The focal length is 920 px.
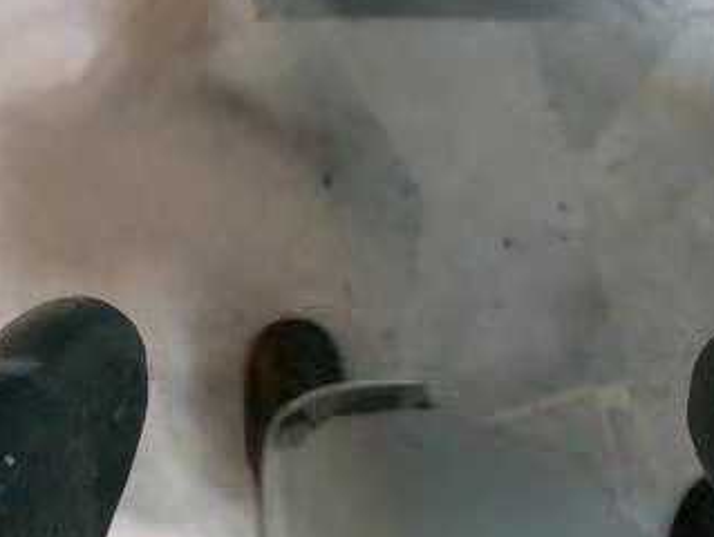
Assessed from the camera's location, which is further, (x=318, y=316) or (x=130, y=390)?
(x=318, y=316)

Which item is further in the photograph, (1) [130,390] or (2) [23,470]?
(1) [130,390]

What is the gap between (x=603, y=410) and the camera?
652 mm

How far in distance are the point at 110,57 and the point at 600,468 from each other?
0.456 m

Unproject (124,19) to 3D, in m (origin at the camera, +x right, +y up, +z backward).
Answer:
(-0.164, 0.177, -0.644)

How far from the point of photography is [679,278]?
66.2 centimetres

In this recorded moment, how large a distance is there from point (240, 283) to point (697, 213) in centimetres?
33.7

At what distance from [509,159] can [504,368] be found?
0.151 metres

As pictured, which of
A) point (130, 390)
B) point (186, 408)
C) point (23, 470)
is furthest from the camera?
point (186, 408)

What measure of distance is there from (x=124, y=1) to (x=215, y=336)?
24.7 cm

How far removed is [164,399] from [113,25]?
10.49 inches

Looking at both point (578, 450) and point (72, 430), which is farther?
point (578, 450)

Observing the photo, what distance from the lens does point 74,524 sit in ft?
0.263

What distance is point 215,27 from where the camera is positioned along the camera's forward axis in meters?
0.648

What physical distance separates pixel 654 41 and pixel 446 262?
23.0 cm

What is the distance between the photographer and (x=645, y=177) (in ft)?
2.184

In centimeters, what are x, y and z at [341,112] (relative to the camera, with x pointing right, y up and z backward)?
(-1.0, 11.1, -65.1)

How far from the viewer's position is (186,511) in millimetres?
626

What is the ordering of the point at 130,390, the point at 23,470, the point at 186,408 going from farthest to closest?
1. the point at 186,408
2. the point at 130,390
3. the point at 23,470

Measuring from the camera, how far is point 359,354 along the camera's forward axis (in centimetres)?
64.2

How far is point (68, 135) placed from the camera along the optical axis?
63.7 cm

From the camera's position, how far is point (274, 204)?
2.112ft

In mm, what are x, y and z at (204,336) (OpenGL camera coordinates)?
(-105, -48, -635)
